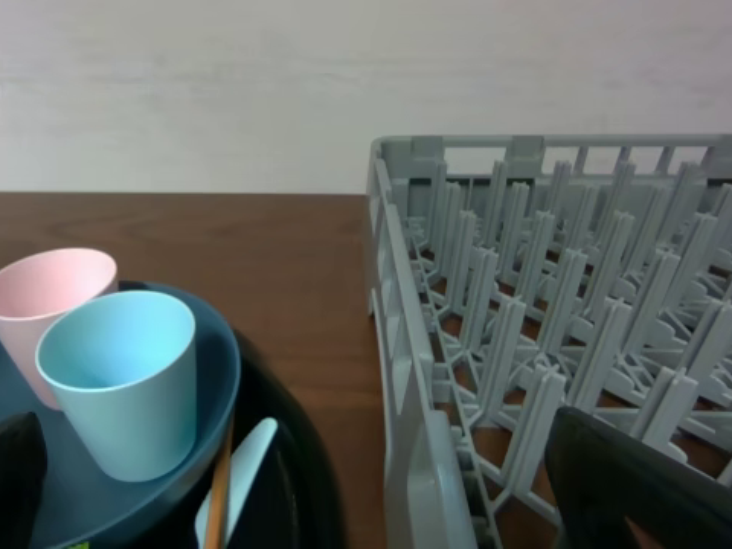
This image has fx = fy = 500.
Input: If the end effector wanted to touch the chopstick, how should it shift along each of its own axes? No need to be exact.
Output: Left by 4 centimeters, down by 12 centimeters, forward by 11 centimeters.
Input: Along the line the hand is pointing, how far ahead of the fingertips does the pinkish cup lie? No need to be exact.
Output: 20 centimeters.
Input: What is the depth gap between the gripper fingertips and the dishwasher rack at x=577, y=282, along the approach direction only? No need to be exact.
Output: 20 centimeters.
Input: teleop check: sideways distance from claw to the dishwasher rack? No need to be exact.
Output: Right by 17 centimeters.
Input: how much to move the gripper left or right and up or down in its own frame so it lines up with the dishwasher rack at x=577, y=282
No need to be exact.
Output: Right by 17 centimeters, down by 6 centimeters.
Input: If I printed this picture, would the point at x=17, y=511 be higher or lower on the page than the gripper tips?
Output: Lower.
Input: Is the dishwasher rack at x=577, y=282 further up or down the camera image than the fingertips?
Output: Up.
